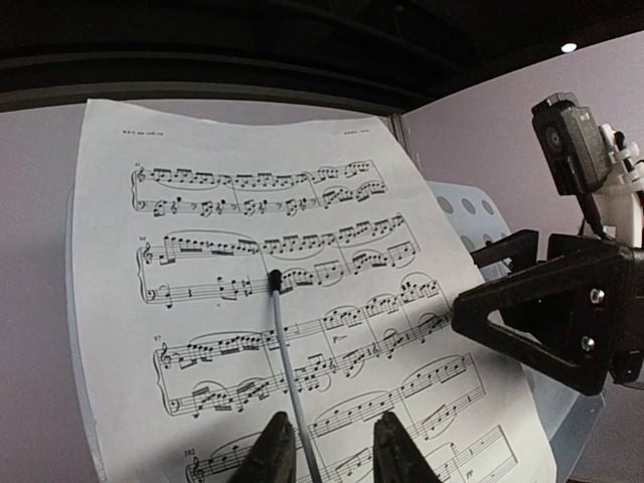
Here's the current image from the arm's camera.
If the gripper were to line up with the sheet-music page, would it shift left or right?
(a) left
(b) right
a
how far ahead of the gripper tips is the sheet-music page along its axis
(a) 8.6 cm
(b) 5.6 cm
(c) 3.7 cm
a
